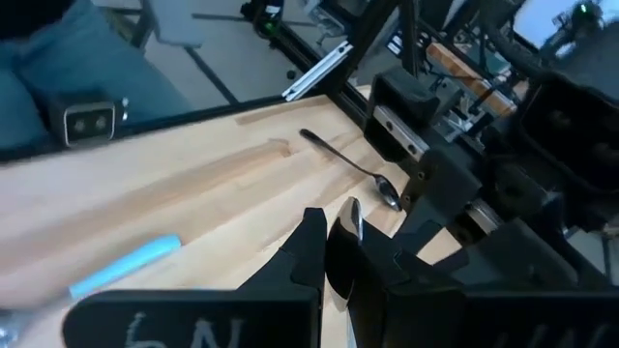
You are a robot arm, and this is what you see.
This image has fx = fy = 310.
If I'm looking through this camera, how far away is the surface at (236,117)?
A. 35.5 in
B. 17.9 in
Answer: B
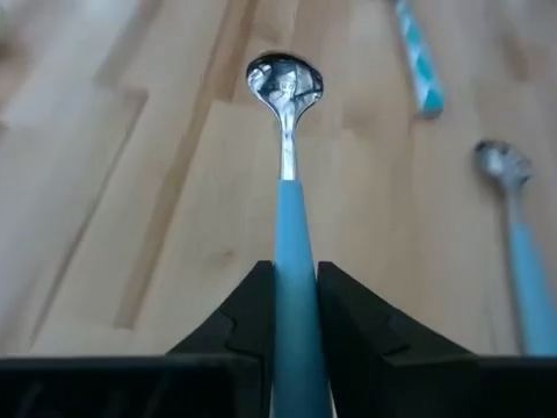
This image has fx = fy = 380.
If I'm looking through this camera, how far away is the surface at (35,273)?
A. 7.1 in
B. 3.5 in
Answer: A
